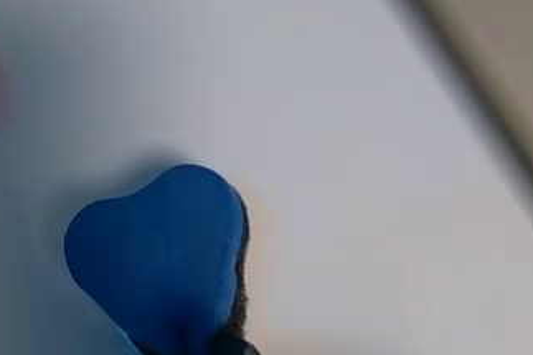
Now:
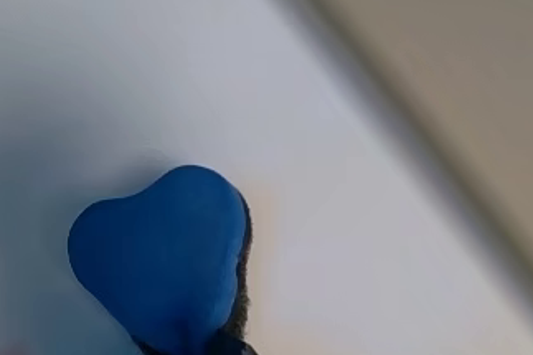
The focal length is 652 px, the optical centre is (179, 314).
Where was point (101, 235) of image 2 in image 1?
moved
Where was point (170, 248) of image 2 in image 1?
moved
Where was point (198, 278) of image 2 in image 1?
moved
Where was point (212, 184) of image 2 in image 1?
on the gripper
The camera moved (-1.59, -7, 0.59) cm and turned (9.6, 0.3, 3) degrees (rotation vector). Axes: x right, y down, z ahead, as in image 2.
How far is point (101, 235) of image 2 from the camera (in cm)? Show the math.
Same point in image 1: it moved, so can't triangulate
Depth ≈ 14.3 cm
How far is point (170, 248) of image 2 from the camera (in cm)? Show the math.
Same point in image 1: it moved, so can't triangulate
Depth ≈ 13.8 cm
